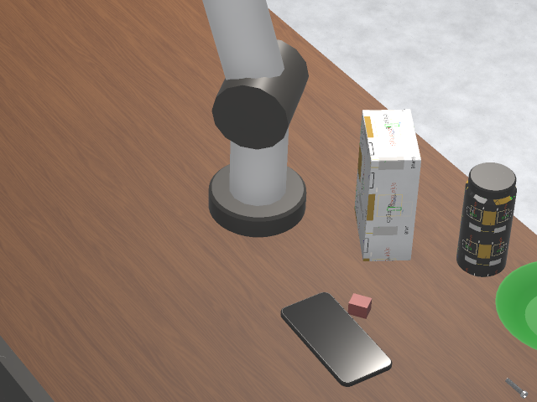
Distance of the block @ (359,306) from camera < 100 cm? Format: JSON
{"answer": false}
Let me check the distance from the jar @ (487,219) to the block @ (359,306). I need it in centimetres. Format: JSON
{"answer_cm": 19}
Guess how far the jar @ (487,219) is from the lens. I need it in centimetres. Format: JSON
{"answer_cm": 238}
